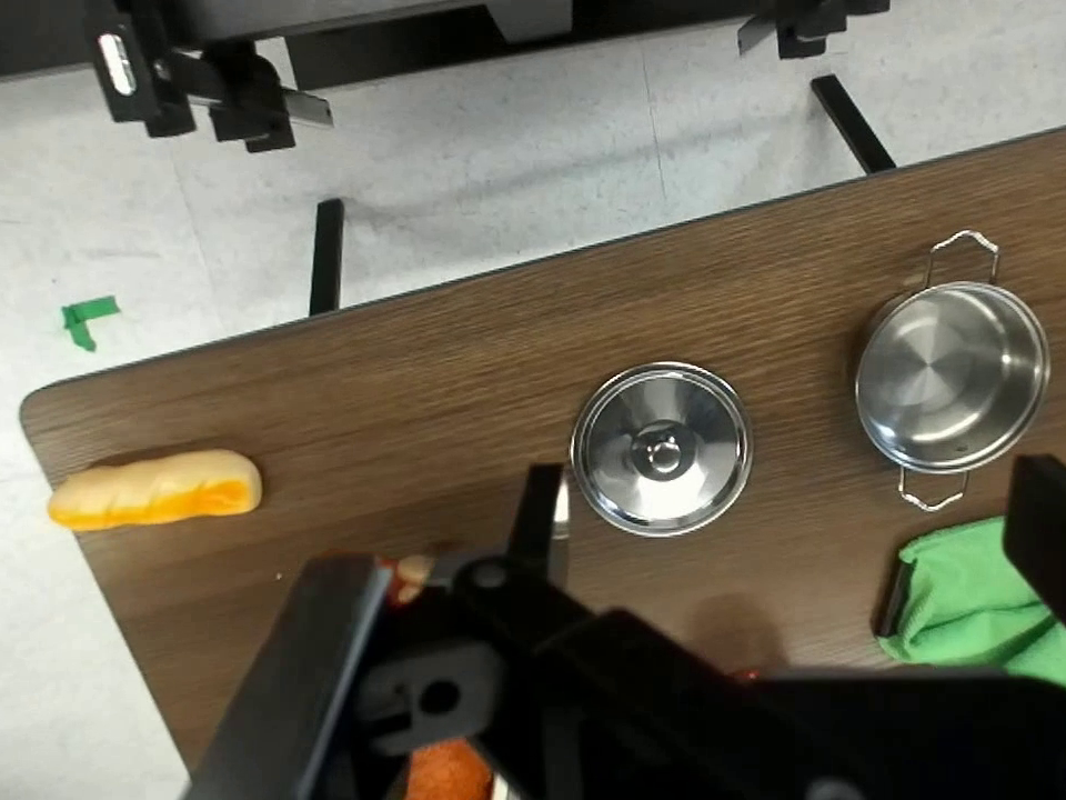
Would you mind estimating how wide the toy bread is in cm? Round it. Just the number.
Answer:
3
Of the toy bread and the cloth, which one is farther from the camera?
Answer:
cloth
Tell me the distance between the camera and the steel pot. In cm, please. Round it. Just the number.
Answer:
45
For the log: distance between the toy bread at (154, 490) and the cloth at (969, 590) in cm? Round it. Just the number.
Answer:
45
